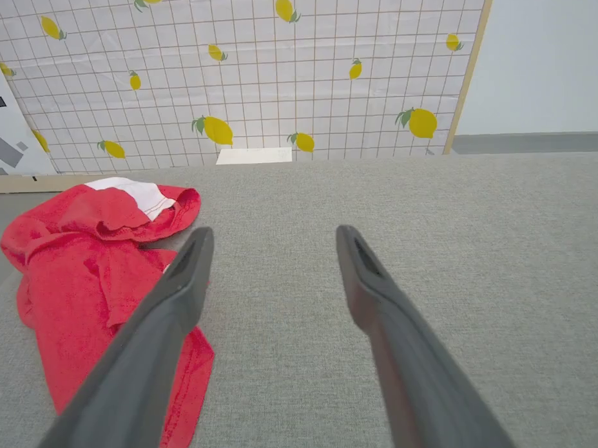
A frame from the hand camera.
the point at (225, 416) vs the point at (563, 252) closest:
The point at (225, 416)
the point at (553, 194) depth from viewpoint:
0.369 m
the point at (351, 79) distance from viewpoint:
0.828 m
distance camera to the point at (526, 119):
1.097 m
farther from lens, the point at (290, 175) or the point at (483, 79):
The point at (483, 79)
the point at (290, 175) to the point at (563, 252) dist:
0.283 m
